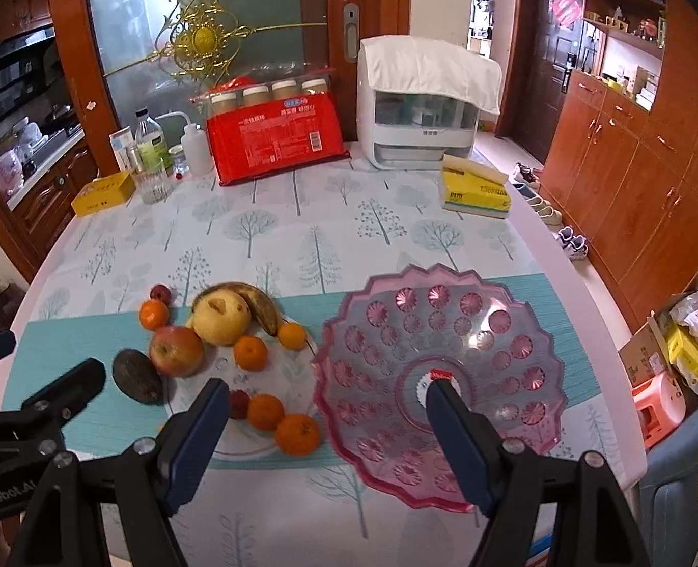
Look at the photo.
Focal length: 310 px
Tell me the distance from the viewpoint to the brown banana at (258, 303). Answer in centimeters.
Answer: around 37.8 centimeters
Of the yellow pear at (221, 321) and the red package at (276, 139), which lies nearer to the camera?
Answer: the yellow pear
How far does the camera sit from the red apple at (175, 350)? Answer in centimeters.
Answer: around 30.4 centimeters
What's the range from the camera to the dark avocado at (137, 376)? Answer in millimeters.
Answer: around 283 millimeters
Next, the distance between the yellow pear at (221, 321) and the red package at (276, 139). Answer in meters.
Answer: around 0.424 meters
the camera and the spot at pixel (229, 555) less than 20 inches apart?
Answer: yep
